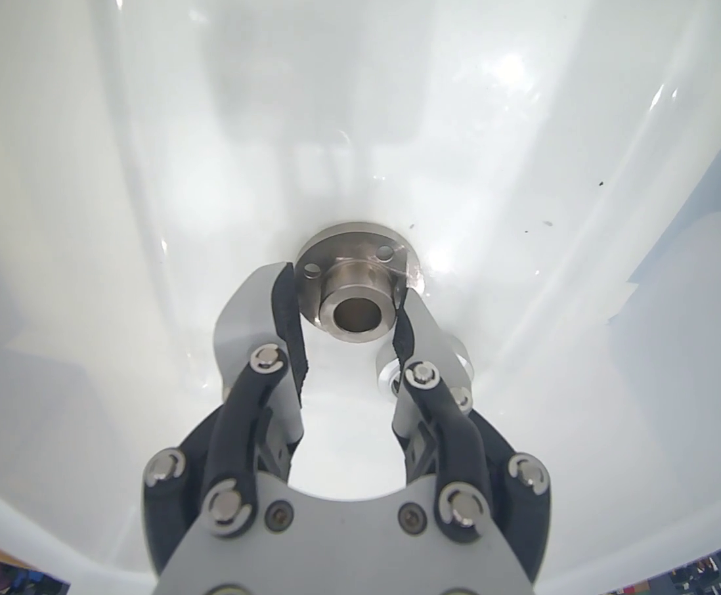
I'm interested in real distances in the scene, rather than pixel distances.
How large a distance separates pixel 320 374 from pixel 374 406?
0.150 ft

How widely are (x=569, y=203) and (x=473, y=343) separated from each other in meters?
0.08

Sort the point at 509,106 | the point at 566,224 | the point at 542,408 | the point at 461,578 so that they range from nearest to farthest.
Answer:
the point at 461,578
the point at 509,106
the point at 566,224
the point at 542,408

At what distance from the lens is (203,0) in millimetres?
81

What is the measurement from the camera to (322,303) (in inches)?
4.75

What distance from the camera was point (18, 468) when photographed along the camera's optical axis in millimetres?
130

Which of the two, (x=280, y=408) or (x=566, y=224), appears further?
(x=566, y=224)

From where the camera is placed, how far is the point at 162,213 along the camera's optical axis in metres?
0.12

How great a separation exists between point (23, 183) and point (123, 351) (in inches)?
3.80

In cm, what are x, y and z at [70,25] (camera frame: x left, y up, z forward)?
(8.8, 8.3, 8.1)

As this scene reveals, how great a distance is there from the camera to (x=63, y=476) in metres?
0.15

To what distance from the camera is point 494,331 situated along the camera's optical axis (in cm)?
16.2

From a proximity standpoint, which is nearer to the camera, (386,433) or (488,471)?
(488,471)

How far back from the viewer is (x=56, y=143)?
3.99 inches

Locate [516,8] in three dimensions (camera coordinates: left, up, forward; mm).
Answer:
(-45, 82, 85)

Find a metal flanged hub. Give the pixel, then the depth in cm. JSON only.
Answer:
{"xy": [356, 302], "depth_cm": 12.3}

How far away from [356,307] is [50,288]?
0.498ft

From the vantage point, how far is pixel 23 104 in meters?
0.09
